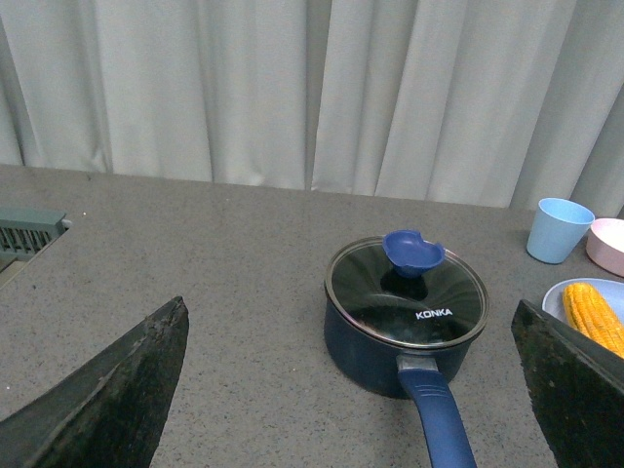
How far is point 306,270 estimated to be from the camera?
1.813 feet

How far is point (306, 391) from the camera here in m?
0.388

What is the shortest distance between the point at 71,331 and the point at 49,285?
10.2cm

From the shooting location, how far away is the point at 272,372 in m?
0.403

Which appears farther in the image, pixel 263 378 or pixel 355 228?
pixel 355 228

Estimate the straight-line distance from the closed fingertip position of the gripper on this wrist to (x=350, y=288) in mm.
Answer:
298

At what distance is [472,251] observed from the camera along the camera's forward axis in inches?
24.53

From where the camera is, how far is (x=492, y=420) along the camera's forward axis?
1.227ft

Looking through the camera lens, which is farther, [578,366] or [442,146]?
[442,146]

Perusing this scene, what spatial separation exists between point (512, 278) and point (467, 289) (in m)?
0.218

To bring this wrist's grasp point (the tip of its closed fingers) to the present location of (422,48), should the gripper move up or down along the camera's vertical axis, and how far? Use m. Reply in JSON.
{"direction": "up", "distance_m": 0.311}

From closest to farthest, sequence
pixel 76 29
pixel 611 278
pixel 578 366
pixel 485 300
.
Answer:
pixel 578 366 < pixel 485 300 < pixel 611 278 < pixel 76 29

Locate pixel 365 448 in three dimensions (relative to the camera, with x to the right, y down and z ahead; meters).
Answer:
(0.048, 0.185, 0.344)

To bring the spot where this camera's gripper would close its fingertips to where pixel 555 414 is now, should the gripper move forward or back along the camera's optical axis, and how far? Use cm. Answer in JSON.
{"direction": "back", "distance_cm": 1.8}

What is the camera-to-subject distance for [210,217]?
653 millimetres

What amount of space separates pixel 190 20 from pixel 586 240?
75.0 centimetres

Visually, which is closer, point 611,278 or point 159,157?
point 611,278

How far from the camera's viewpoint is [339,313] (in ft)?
1.212

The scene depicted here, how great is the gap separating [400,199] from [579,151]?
320 mm

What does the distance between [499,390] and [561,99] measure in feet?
1.727

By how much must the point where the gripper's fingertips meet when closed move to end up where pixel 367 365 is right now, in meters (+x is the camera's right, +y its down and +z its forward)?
(0.043, 0.101, 0.270)

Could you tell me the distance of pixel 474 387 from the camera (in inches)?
15.95

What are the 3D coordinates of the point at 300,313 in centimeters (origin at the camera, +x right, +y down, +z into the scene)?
(-1.3, 9.0, 47.8)

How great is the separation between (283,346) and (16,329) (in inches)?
11.88

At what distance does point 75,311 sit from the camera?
0.461 m

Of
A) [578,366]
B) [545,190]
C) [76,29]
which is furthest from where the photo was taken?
[545,190]

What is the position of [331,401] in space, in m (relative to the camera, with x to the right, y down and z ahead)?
(0.019, 0.158, 0.381)
